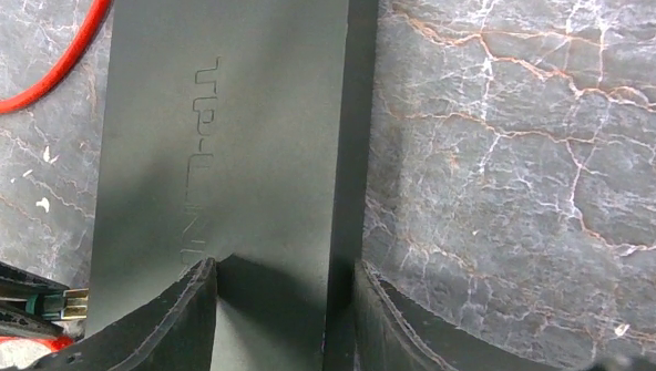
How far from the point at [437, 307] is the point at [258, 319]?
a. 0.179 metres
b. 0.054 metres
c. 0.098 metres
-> b. 0.054 metres
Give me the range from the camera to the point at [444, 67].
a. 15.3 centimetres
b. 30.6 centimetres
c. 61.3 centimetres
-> a. 15.3 centimetres
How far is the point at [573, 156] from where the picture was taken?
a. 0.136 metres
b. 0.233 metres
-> a. 0.136 metres
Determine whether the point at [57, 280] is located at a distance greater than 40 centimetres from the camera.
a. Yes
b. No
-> b. No
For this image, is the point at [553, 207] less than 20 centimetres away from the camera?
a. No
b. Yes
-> b. Yes
